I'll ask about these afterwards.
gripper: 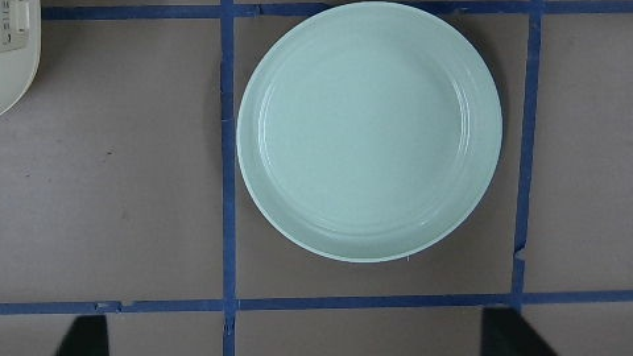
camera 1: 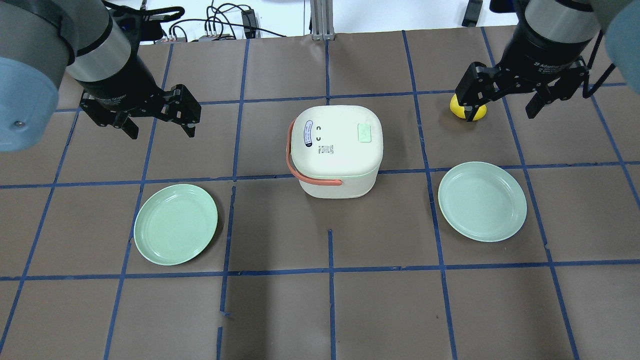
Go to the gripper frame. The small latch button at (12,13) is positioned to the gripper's left.
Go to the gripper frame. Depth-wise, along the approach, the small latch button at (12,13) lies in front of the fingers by 22.6 cm.
